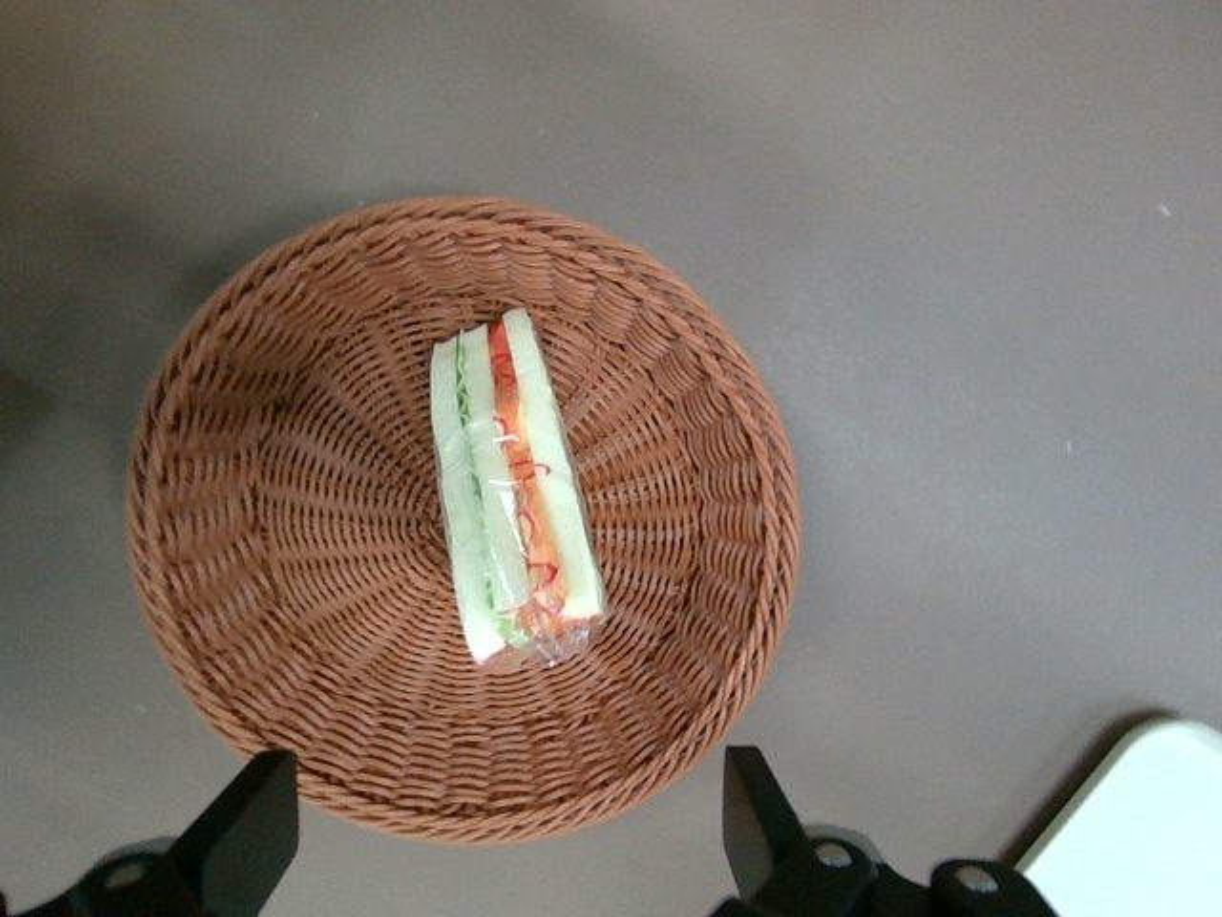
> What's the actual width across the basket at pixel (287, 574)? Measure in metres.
0.288
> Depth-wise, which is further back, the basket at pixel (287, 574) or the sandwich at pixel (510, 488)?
basket
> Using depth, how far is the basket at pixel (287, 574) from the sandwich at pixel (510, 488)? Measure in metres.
0.164
